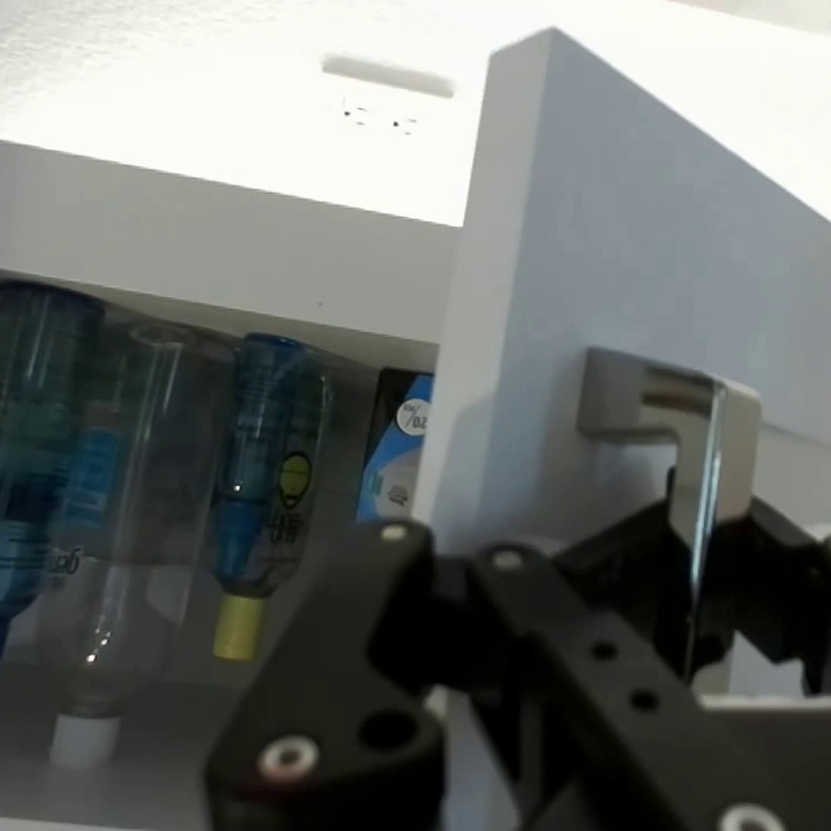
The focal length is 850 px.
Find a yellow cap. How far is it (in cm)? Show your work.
Pixel: (239, 624)
Endpoints: (233, 660), (244, 596)
Span in pixels = sqrt((244 - 233)**2 + (660 - 596)**2) = 65 px
True span ~ 3.9 cm
Depth = focal length * true span / span in pixels = 850 * 3.9 / 65 = 51.0 cm
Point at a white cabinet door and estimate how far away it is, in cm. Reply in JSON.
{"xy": [620, 254], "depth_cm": 17.5}
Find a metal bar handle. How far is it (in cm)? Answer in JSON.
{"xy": [734, 454], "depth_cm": 14.9}
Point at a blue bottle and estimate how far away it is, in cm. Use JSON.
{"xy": [9, 462], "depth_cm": 39.2}
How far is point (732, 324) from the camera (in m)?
0.20
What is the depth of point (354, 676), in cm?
9.7
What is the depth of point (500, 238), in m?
0.16
